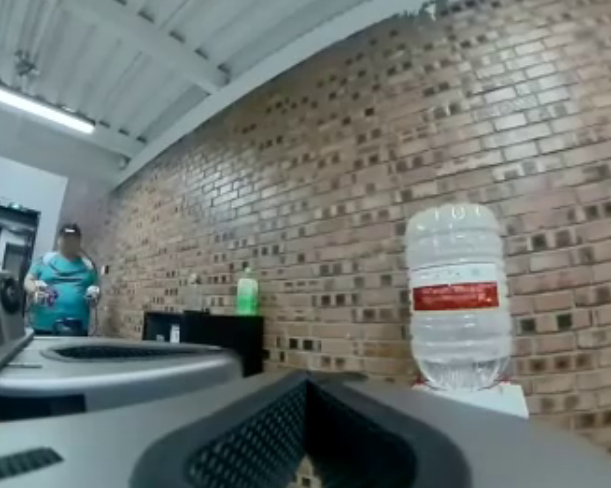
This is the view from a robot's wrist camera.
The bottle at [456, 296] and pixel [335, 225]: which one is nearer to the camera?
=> bottle at [456, 296]
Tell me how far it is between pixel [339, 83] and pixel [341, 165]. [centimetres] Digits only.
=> 46.5
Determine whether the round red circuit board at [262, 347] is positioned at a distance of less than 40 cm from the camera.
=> no round red circuit board in view
